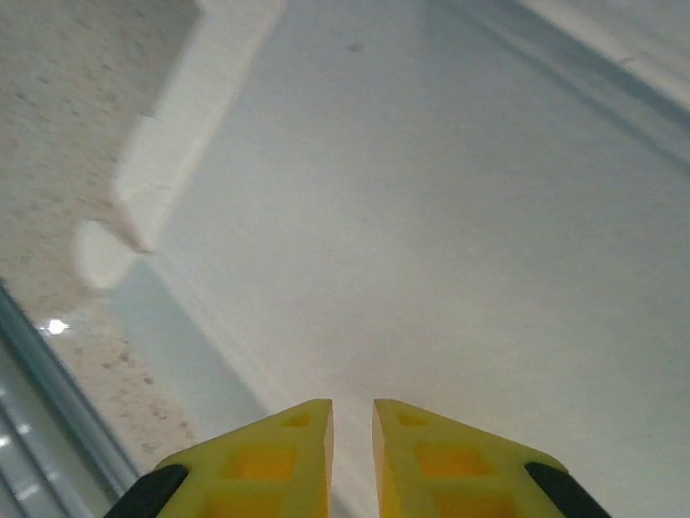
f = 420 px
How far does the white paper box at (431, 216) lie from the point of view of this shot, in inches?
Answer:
4.6 inches.
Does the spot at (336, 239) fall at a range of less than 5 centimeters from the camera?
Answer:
No.
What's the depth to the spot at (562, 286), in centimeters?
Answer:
10.3 centimeters.
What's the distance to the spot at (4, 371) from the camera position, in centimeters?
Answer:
22.0 centimeters.
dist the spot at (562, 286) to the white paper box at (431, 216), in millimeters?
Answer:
37 millimeters.
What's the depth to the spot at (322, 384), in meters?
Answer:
0.133 meters.
